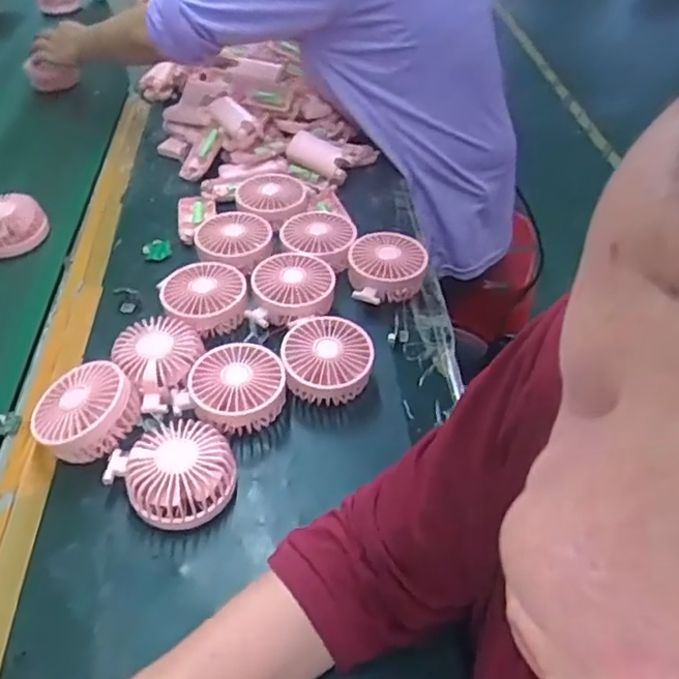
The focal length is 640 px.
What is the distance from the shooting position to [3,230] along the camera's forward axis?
30.51 inches

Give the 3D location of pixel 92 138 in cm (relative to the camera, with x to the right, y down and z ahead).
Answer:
(-47.1, -38.4, 122.6)

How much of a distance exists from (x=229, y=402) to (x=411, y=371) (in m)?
0.193

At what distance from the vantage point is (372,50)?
868 mm

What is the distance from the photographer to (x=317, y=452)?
59.3 centimetres

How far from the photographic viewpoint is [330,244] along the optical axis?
73.3 centimetres

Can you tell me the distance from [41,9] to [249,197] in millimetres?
1119

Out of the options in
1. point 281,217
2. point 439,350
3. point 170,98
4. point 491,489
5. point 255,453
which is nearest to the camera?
point 491,489

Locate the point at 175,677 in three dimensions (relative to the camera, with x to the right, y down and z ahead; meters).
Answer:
(-0.092, 0.189, 0.360)

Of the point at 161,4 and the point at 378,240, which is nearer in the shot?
the point at 378,240

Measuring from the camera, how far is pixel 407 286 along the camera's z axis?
704 mm

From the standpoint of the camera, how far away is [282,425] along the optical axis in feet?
2.003

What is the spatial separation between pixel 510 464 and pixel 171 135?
81.7cm

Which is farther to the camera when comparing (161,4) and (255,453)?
(161,4)

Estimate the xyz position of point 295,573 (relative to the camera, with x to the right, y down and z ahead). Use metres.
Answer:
(-0.028, 0.151, 0.413)

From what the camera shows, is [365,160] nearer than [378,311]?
No

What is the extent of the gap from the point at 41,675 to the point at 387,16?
31.58 inches

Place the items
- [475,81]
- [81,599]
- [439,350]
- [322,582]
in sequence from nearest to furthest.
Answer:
1. [322,582]
2. [81,599]
3. [439,350]
4. [475,81]

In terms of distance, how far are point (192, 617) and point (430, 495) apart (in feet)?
0.732

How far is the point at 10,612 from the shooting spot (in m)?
0.474

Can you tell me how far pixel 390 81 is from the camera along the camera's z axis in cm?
88.7

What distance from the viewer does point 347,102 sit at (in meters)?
0.933

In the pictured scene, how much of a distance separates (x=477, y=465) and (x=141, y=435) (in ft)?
1.135
